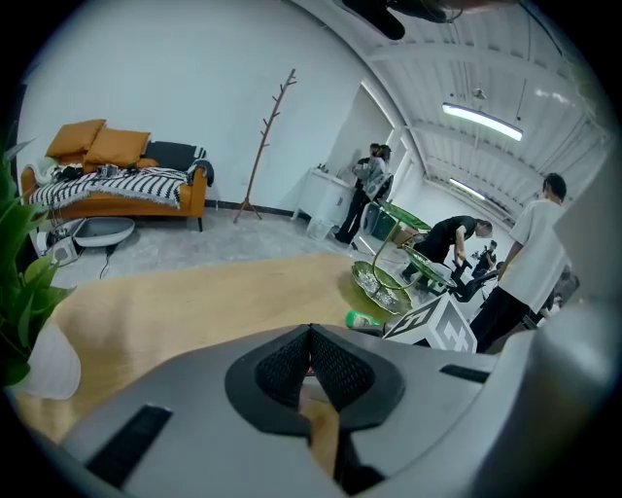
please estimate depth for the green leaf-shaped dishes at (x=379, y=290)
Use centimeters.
around 46.2 centimeters
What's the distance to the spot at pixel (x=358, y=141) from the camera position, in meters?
around 2.171 meters
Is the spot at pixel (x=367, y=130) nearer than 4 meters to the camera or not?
yes
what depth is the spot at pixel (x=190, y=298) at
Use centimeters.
around 21.3 centimeters
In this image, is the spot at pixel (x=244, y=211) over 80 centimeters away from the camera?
yes
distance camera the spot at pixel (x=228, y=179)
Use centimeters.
around 151.6 centimeters
